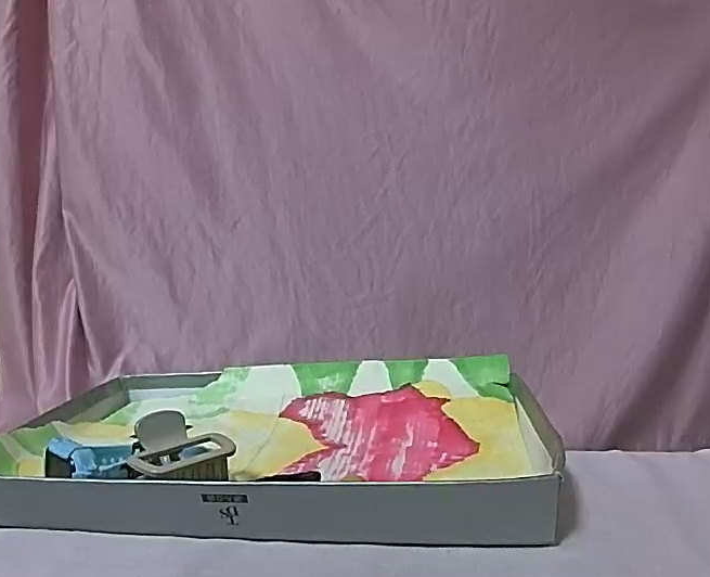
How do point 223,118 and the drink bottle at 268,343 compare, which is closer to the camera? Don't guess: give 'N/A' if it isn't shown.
N/A
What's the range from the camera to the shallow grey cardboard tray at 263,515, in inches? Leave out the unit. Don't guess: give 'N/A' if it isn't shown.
12.1
